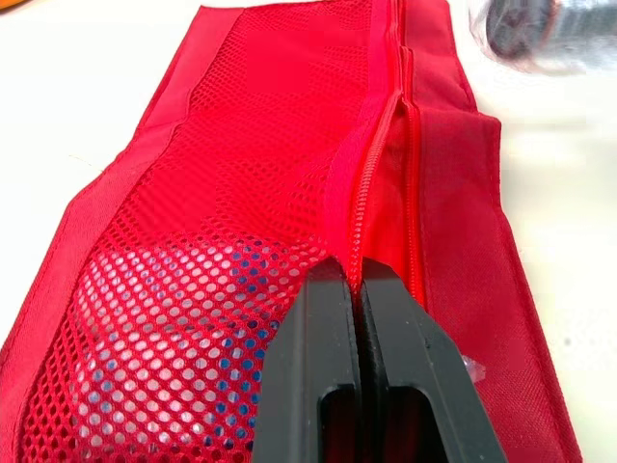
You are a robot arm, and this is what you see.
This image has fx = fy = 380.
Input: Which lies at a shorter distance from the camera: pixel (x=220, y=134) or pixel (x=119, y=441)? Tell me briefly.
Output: Checking pixel (x=220, y=134) against pixel (x=119, y=441), the one with less depth is pixel (x=119, y=441).
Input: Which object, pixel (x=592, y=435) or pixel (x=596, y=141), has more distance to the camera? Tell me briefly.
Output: Of the two, pixel (x=592, y=435) and pixel (x=596, y=141), the farther is pixel (x=596, y=141).
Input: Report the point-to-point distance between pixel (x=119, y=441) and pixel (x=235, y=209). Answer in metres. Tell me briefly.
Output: Straight-line distance, pixel (x=119, y=441) to pixel (x=235, y=209): 0.078 m.
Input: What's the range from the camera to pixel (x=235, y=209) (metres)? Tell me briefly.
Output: From the viewpoint of this photo, pixel (x=235, y=209) is 0.138 m away.
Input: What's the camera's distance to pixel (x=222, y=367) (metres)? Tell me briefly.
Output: The distance between the lens and pixel (x=222, y=367) is 0.100 m.
